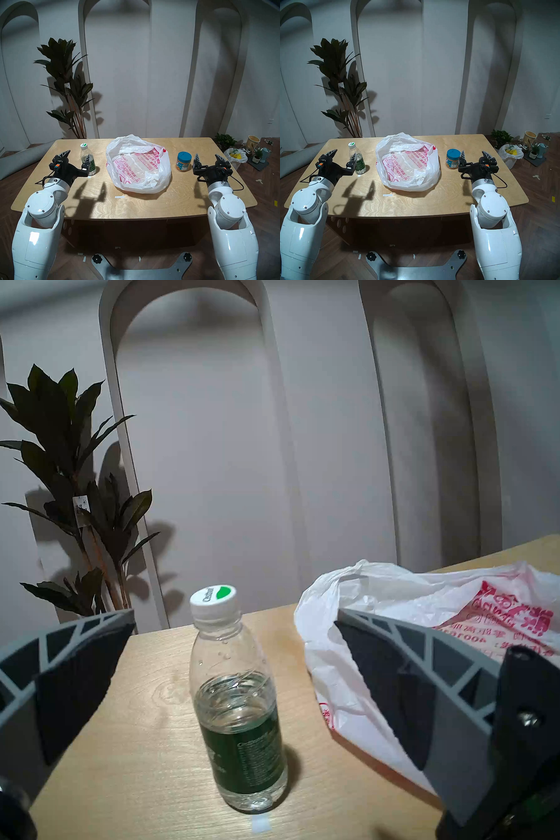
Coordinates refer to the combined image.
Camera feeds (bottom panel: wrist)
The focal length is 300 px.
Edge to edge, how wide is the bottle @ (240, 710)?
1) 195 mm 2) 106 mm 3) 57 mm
3) 57 mm
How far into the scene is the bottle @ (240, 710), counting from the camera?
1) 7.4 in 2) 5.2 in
1) 7.4 in
